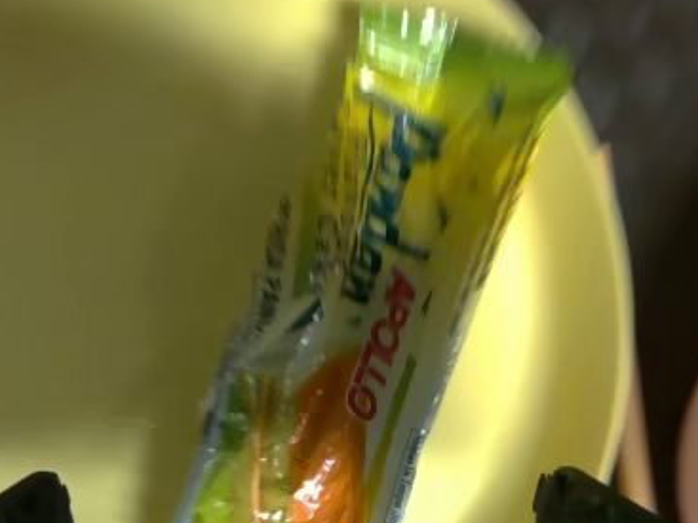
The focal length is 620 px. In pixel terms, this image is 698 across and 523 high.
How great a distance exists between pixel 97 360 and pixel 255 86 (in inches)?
2.72

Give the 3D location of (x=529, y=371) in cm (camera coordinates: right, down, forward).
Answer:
(4.1, 2.5, 14.4)

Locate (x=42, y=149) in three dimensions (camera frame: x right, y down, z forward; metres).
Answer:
(-0.065, -0.024, 0.127)

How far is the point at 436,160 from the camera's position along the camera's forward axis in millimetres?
126

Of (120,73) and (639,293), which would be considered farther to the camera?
(639,293)

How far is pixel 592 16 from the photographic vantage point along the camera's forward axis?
16.1cm

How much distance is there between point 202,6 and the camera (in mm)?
131

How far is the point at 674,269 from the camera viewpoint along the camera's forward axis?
0.164 metres

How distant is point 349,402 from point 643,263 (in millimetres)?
87

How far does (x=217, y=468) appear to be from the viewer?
0.118 meters

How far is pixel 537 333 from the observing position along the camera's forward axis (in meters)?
0.144

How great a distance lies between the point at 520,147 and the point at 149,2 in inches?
3.23

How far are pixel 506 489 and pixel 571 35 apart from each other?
4.36 inches

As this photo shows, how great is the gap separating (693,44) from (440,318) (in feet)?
0.346

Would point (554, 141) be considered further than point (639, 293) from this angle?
No

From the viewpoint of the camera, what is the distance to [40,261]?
0.413ft

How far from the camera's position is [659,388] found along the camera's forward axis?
161 millimetres

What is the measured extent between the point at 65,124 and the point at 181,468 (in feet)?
0.257

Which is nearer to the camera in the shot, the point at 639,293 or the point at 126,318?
the point at 126,318

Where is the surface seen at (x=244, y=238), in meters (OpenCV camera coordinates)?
(-0.023, -0.005, 0.136)

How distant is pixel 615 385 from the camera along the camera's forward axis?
13.3 cm
